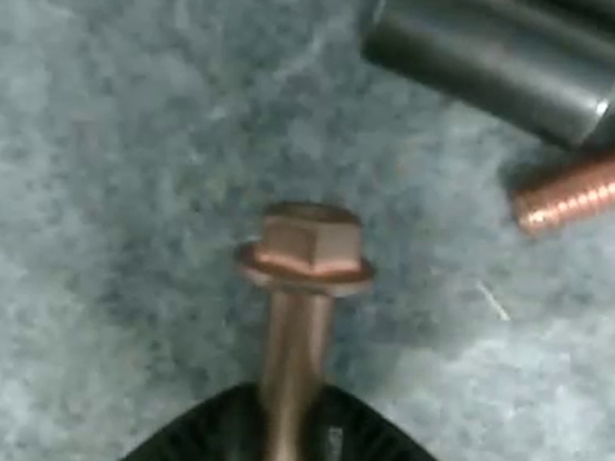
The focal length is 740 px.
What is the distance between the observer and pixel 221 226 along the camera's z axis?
12.1 cm

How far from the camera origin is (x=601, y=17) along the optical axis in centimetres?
10.5

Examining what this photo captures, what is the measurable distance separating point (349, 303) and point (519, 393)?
0.031m

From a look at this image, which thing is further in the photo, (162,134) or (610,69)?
(162,134)

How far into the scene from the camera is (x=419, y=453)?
104mm

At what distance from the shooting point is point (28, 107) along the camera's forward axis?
0.123 metres

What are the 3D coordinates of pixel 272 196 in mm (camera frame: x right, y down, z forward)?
(-6, -5, 119)

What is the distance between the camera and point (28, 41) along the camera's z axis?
0.401 feet

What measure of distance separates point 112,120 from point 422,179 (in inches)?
2.01

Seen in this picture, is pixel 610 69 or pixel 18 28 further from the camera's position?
pixel 18 28

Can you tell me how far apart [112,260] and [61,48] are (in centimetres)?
3.5

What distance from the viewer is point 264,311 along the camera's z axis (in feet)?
0.399

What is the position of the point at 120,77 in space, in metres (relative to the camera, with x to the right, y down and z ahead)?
(-0.030, -0.024, 0.121)

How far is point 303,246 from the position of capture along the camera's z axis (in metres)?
0.100

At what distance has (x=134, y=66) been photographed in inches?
4.74

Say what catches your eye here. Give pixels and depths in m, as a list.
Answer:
- copper-coloured bolt [296, 314]: 0.105 m
